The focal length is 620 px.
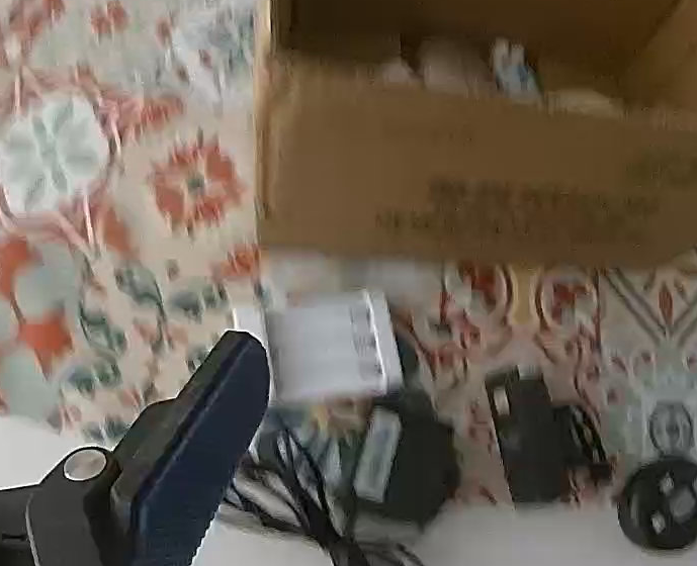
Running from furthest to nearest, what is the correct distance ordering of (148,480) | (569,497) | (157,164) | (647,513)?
(157,164)
(569,497)
(647,513)
(148,480)

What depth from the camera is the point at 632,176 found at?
8.77 inches

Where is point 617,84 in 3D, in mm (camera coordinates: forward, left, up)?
(374, -180, 132)

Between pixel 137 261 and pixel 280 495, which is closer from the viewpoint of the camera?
pixel 280 495

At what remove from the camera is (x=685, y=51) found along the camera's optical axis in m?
0.302

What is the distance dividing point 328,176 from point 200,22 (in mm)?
195

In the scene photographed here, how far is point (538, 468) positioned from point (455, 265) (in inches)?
4.47

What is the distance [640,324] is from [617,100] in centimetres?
15.4

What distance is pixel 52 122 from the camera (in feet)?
1.073

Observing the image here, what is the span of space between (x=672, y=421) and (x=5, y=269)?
0.371 metres

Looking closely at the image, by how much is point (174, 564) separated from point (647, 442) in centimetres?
29.6

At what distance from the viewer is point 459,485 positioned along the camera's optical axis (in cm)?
29.3

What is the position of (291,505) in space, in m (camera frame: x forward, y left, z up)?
(0.266, 0.029, -0.100)

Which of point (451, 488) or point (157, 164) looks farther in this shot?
point (157, 164)

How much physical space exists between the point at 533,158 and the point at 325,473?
174 mm

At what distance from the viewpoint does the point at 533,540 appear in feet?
0.940

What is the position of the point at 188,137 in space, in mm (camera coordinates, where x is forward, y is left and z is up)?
(335, 92, 77)

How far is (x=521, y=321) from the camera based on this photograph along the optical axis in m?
0.323

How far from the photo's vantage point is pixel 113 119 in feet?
1.091

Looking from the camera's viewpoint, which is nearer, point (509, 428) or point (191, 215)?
point (509, 428)

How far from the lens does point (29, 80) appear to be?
33.3 centimetres

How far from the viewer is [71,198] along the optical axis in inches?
12.40

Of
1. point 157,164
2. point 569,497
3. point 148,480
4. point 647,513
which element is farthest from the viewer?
point 157,164
